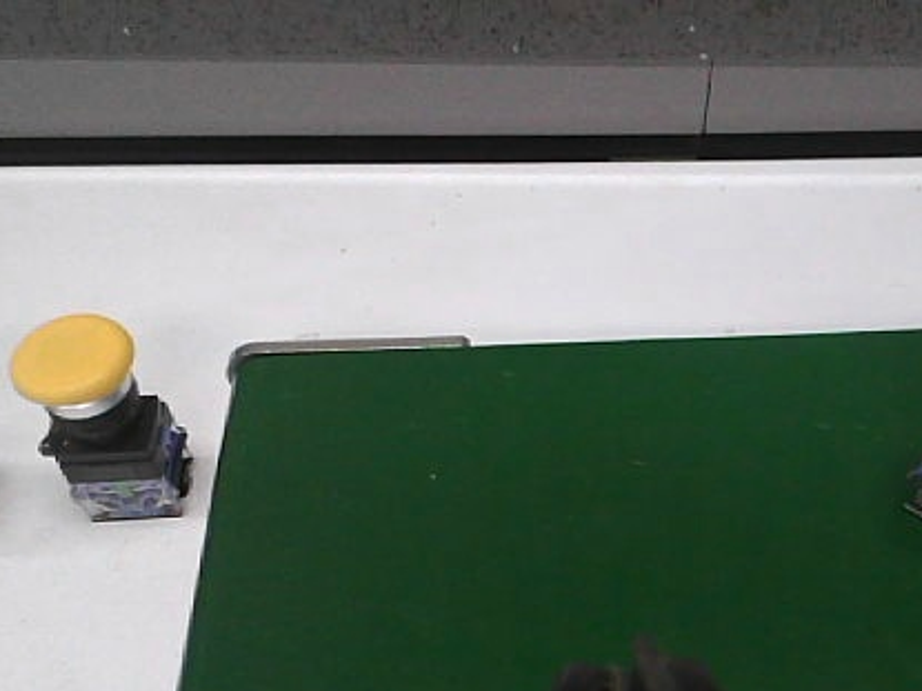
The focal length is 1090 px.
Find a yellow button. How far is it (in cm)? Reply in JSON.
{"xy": [76, 361], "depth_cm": 35.6}
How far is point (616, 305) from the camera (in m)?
0.482
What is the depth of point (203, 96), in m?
0.509
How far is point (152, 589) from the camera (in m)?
0.392
